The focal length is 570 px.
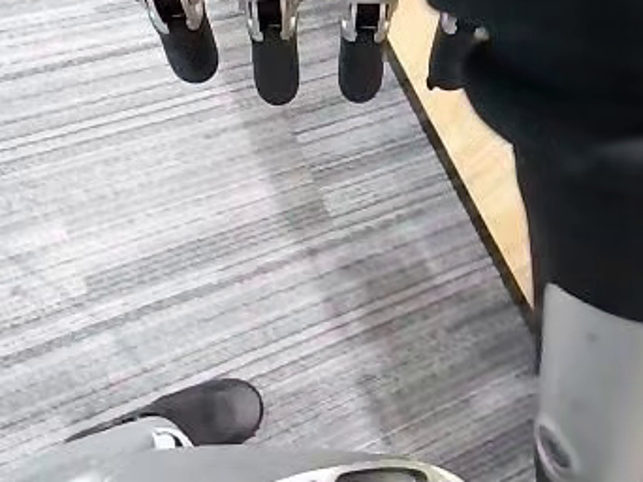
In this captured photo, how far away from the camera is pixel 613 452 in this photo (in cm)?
7.7

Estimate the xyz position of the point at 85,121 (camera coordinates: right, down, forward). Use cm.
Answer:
(-26.2, -13.4, 64.1)

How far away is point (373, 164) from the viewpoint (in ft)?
2.23

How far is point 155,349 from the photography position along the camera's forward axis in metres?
0.57

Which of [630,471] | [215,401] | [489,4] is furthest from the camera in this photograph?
[215,401]

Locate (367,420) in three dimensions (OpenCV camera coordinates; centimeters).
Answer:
(4.7, 18.0, 57.6)

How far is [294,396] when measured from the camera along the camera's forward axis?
0.57m

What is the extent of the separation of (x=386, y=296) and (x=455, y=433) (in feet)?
0.51

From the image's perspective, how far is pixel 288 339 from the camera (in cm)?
59.2

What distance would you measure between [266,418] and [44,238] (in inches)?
11.42

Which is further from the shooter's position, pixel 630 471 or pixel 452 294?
pixel 452 294

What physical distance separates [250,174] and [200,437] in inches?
11.22

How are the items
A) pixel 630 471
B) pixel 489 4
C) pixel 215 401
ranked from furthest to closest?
pixel 215 401, pixel 630 471, pixel 489 4

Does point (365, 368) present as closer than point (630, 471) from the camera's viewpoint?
No

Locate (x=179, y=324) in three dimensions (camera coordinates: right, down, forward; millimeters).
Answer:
(-143, 84, 581)

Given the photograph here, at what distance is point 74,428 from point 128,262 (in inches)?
6.44

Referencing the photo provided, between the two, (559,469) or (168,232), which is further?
(168,232)

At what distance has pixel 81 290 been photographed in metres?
0.58

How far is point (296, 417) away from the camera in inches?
22.31

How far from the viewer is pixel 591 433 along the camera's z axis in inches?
3.03

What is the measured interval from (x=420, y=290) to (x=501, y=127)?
583 millimetres

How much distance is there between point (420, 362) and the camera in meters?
0.60

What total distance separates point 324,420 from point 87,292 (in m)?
0.27
